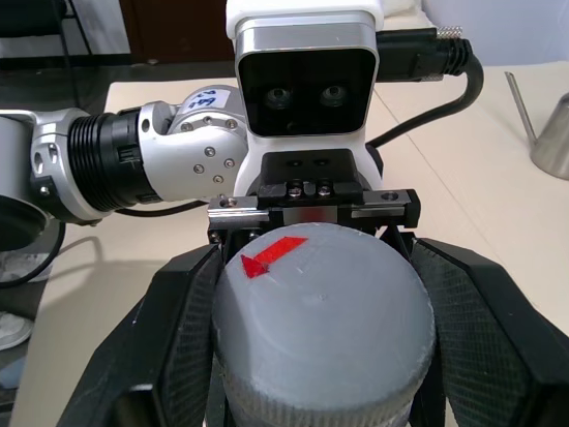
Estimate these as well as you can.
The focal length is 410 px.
does the camera sit more than 30 cm from the spot at pixel column 283, row 36
(yes/no) no
Distance between the spot at pixel column 285, row 215 and the lid at pixel column 324, row 322 please 7.2 cm
what depth is the lid at pixel column 324, row 322 at 8.0 cm
Along the viewing direction, how far away is the spot at pixel column 250, row 159? 17.8 cm
